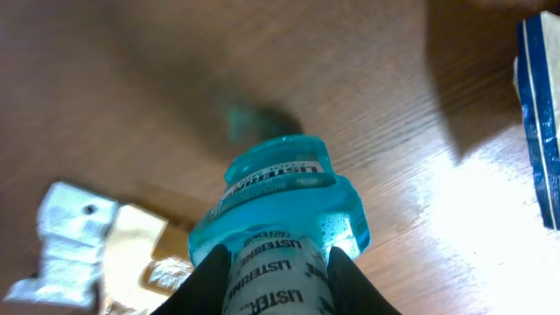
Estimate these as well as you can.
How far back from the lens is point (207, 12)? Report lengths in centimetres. 22.1 centimetres
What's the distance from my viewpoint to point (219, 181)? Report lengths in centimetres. 26.4 centimetres
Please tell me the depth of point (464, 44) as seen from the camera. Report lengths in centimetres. 21.1 centimetres
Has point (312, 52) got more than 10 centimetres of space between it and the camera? Yes
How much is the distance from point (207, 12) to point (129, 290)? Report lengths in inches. 10.4 inches
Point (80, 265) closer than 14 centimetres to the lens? No
